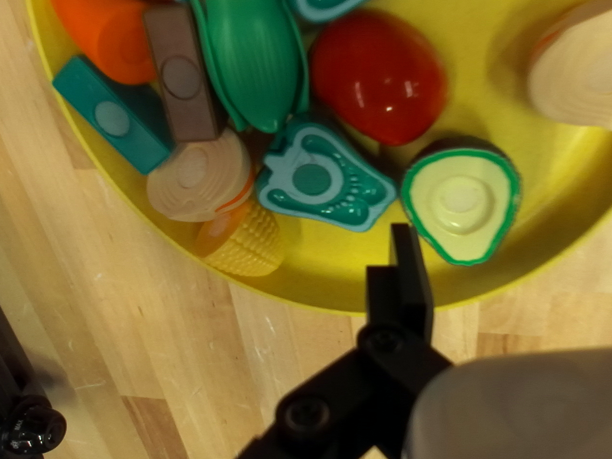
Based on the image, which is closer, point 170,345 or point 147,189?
point 147,189

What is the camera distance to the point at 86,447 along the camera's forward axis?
425 millimetres

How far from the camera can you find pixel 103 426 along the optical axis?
0.40 m

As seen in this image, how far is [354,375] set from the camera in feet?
0.33

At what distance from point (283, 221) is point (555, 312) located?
0.15 m

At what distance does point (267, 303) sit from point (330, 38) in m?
0.16

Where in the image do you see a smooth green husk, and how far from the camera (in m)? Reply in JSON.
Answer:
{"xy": [255, 53], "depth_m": 0.192}

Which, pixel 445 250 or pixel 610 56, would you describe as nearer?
pixel 610 56

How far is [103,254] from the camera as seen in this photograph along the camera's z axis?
1.005 feet

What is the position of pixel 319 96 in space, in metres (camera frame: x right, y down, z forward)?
(0.006, -0.054, 0.209)

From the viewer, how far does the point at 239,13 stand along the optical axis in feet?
0.61

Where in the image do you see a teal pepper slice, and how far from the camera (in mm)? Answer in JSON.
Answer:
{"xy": [323, 181], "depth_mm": 219}

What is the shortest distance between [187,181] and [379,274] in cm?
11.9

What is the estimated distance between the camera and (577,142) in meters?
0.21

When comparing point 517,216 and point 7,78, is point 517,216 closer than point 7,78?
Yes

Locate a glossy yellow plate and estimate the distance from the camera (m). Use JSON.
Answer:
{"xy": [574, 196], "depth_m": 0.213}

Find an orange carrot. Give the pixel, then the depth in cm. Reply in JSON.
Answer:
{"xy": [101, 28], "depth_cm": 19.9}

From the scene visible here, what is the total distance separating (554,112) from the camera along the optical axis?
18.5cm

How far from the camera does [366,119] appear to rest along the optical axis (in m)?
0.20

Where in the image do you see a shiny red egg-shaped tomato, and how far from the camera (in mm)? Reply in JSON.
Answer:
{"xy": [378, 74], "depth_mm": 189}

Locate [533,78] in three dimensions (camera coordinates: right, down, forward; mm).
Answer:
(81, -54, 176)

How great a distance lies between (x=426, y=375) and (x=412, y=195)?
0.13m
